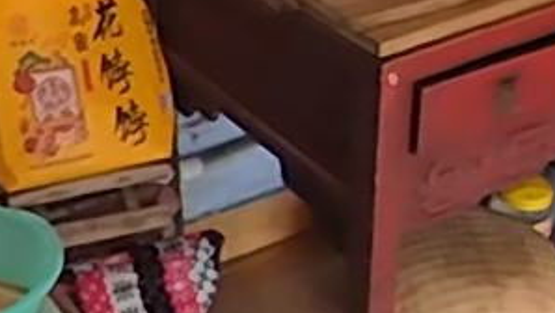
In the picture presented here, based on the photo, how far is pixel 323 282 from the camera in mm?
2335

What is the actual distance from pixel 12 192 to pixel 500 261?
83.1 centimetres

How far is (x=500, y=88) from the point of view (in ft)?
4.79

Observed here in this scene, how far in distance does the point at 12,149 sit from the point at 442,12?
2.334ft

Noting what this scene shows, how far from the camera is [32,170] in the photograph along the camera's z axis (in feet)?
5.59

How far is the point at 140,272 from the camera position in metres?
1.81

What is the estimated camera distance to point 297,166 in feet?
5.23

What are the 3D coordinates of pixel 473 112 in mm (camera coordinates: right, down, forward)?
(257, -58, 1468)

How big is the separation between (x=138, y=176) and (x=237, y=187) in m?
0.49

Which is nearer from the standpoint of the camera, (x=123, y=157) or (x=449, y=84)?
(x=449, y=84)

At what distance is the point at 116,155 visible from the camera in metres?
1.75

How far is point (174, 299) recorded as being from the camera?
184.8cm

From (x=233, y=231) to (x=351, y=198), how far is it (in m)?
0.89

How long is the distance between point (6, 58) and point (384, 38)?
0.61m

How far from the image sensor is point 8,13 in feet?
5.28

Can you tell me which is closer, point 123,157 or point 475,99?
point 475,99

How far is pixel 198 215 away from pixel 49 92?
69.7cm

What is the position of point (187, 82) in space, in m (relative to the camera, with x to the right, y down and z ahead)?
(-0.153, -0.124, 1.829)

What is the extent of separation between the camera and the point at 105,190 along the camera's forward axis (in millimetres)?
1793

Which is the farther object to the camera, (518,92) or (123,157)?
(123,157)

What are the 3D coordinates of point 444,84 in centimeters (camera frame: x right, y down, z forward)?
(20.6, -8.9, 138.2)
